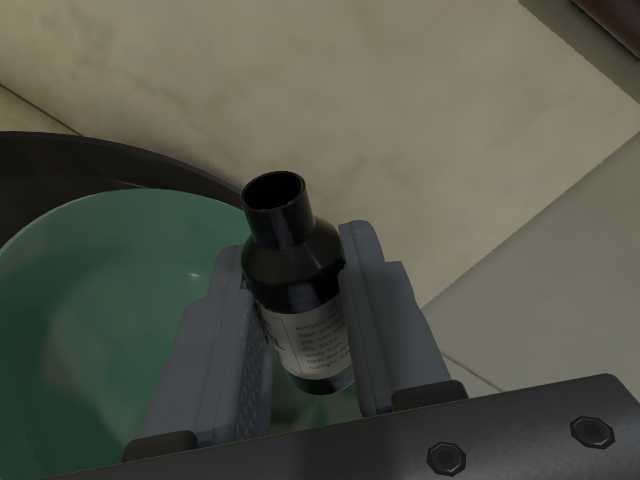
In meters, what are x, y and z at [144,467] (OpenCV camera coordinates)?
(-0.024, 0.032, 0.065)

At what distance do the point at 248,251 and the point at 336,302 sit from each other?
2.8 cm

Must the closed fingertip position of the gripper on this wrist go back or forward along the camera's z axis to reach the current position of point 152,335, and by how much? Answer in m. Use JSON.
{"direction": "forward", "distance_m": 0.065}

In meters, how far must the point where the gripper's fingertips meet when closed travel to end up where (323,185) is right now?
0.135

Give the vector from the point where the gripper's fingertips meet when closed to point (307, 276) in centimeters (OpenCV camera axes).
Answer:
(0.3, 0.0, -3.3)

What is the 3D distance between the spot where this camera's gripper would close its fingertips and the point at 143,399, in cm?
10.0

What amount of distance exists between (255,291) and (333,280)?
22 mm

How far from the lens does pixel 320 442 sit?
0.206 feet

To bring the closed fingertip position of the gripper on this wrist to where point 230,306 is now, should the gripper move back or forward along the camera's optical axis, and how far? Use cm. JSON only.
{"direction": "back", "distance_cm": 3.7}

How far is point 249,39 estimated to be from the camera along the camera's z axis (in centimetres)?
23.9

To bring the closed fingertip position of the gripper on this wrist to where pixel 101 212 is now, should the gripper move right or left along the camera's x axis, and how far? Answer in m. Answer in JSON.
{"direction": "left", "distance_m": 0.087}

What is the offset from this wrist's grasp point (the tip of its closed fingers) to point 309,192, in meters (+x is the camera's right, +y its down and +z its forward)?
(-0.001, -0.039, 0.132)

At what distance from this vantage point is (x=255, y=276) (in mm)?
123

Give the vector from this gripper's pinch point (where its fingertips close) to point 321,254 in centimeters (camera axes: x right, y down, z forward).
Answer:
(0.6, -0.6, -3.1)

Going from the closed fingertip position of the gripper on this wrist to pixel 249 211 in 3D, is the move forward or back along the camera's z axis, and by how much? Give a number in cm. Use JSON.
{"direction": "back", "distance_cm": 4.0}

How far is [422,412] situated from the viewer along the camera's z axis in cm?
6.4

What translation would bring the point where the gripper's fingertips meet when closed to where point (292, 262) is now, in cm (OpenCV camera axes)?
(-0.1, -0.4, -3.4)

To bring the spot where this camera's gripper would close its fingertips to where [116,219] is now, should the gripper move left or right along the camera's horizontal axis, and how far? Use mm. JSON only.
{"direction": "left", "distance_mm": 84}

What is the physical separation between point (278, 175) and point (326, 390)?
0.248 ft

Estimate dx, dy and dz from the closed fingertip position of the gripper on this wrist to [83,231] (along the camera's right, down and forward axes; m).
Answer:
(-0.092, -0.013, 0.039)
